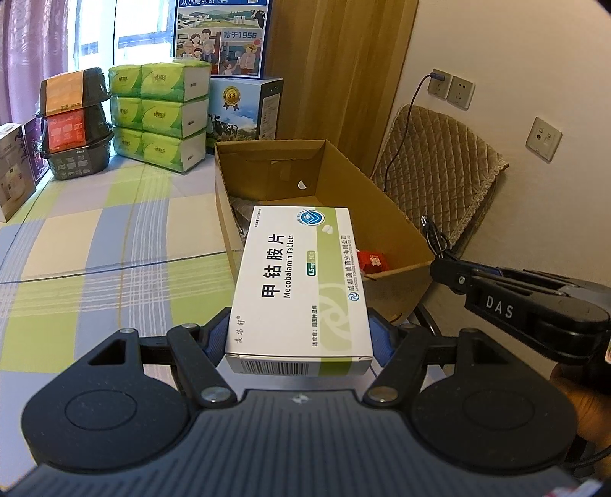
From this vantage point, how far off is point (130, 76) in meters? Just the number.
0.488
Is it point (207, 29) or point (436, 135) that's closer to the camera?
point (207, 29)
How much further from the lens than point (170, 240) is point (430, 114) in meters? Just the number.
0.296
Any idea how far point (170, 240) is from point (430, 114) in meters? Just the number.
0.790
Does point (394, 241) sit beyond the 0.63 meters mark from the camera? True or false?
False
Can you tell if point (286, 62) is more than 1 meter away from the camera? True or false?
False
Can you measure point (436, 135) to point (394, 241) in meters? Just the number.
0.551
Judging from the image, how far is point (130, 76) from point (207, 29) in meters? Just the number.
0.210
